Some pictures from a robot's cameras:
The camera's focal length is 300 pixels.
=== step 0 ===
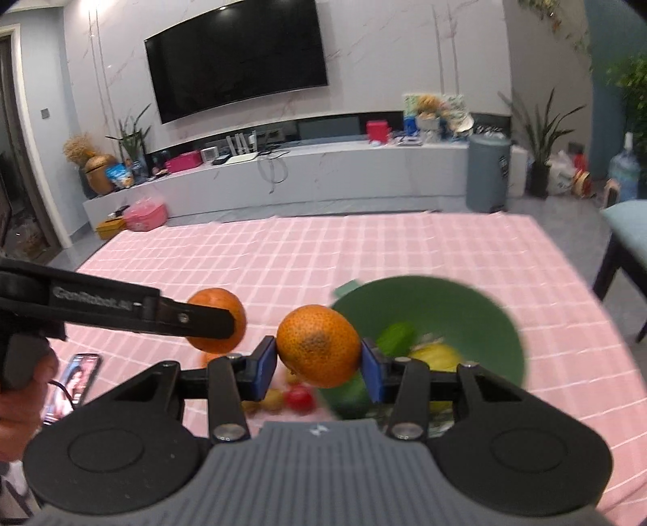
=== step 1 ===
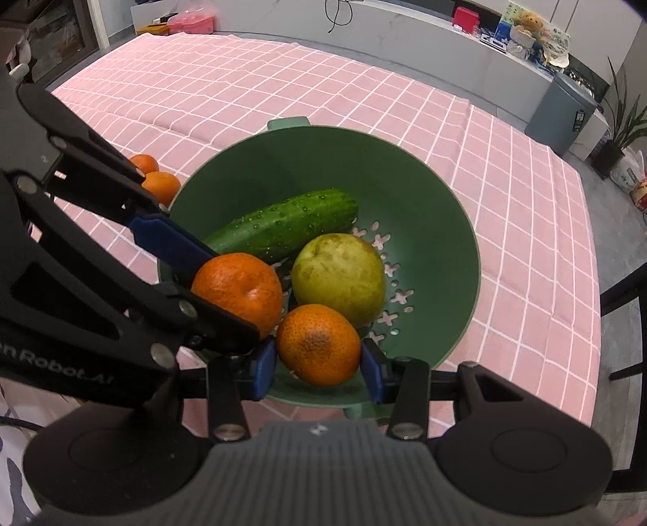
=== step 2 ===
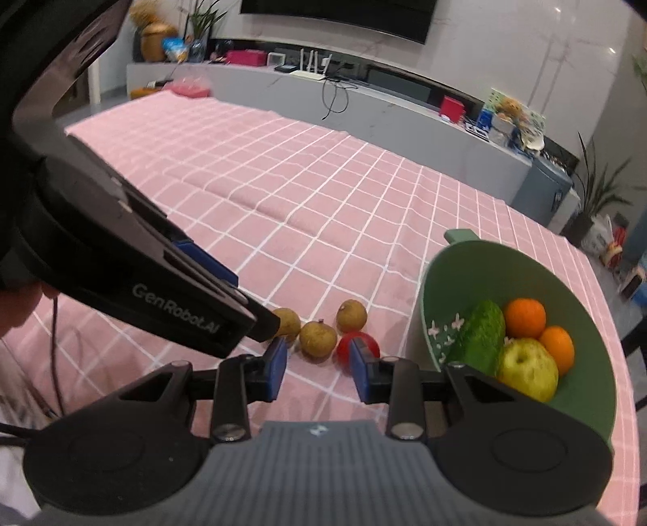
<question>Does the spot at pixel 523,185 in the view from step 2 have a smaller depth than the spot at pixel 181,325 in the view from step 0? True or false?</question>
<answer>False.</answer>
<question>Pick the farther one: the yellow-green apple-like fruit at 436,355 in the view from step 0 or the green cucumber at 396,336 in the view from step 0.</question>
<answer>The green cucumber.</answer>
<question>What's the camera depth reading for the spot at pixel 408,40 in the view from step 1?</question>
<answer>About 1.19 meters.</answer>
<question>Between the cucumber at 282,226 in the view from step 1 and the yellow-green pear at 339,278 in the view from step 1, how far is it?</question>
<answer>About 0.05 meters.</answer>
